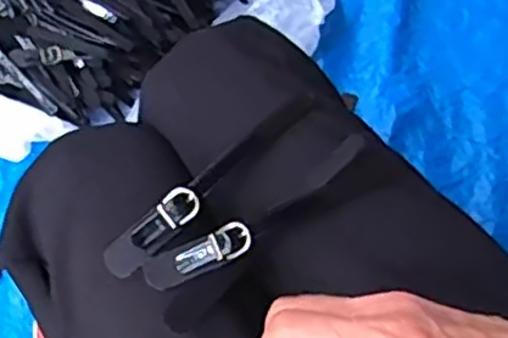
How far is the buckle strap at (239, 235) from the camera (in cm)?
39.6
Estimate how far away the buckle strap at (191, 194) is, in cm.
39.3
